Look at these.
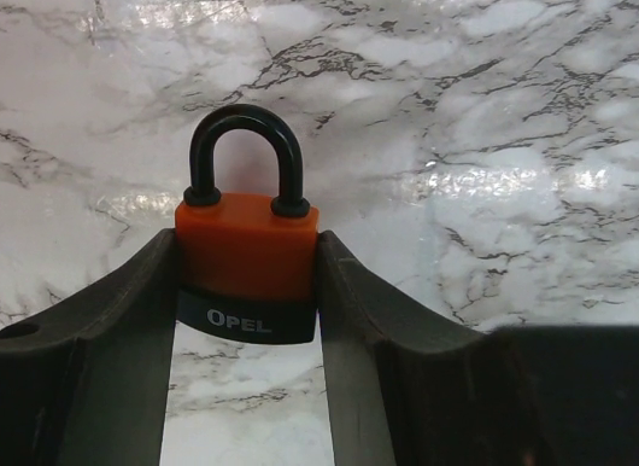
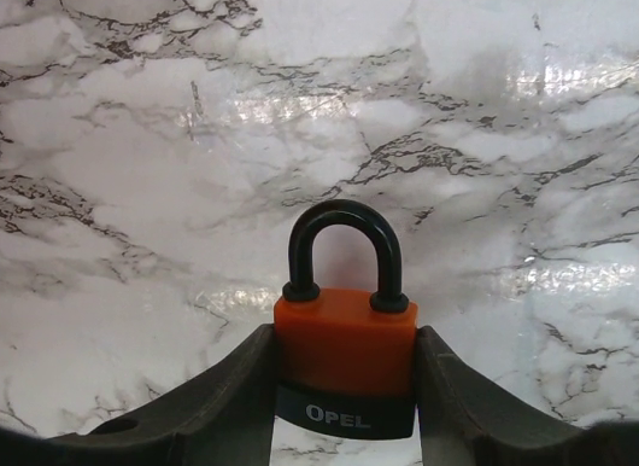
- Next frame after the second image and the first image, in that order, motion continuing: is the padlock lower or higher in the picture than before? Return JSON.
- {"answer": "higher"}
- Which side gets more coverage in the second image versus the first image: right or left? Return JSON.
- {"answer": "left"}
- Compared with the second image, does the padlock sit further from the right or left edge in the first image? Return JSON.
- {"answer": "right"}
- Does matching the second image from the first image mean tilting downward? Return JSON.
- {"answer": "no"}
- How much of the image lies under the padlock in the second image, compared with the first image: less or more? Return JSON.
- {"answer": "less"}
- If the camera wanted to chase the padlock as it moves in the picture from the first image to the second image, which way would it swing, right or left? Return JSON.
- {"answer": "right"}
